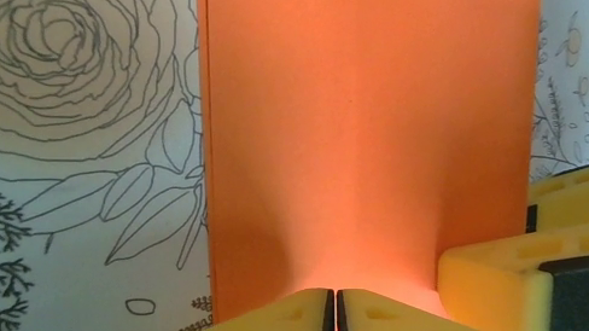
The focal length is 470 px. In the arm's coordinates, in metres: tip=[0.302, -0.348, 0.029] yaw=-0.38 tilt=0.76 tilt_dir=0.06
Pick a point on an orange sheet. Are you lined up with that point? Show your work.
Orange sheet: at (369, 25)
Spot straight below the gripper: (302, 288)
Gap right in the image ≈ 0.018 m
Gap up in the image ≈ 0.056 m
Image right, in the arm's axes = (cos(yaw), sin(yaw)) = (cos(-0.38), sin(-0.38)) = (0.929, -0.371)
Image up, in the arm's axes = (-sin(yaw), cos(yaw)) = (0.371, 0.929)
Move = gap right · image right + gap up · image up = 0.018 · (0.929, -0.371) + 0.056 · (0.371, 0.929) = (0.037, 0.045) m
Target = tip + move = (0.302, -0.348) + (0.037, 0.045) = (0.339, -0.303) m
Length of the move = √(0.037² + 0.045²) = 0.058 m
Lined up (within 0.02 m)? 0.058 ≥ 0.02, so no
